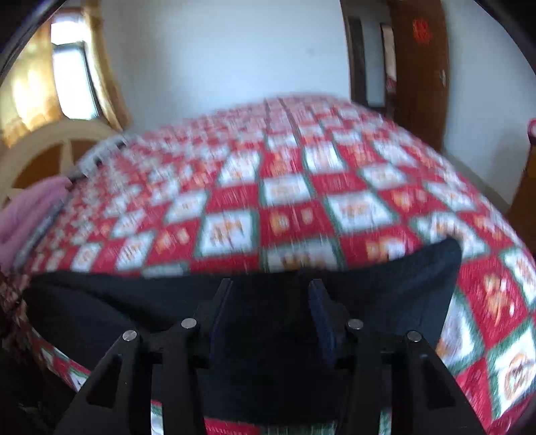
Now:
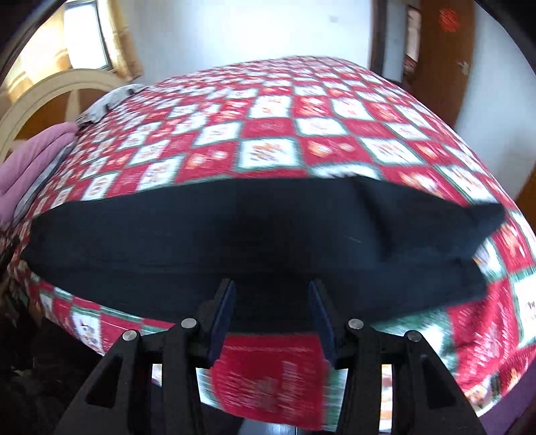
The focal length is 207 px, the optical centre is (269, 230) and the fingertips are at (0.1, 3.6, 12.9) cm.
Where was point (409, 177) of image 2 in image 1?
[375, 245]
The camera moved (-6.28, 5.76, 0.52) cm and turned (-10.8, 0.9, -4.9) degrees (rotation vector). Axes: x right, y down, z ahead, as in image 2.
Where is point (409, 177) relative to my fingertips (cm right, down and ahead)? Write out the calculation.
In image 1: (375, 245)
Lens distortion: too large to triangulate
Estimated depth ≈ 21.3 cm
Right of the camera ≈ 17.9 cm
Down from the camera ≈ -6.7 cm
From the fingertips = (right, down, depth) − fingertips = (17.9, -6.7, 21.3) − (0.1, 3.6, 12.9) = (17.8, -10.3, 8.4) cm
Between the fingers? no
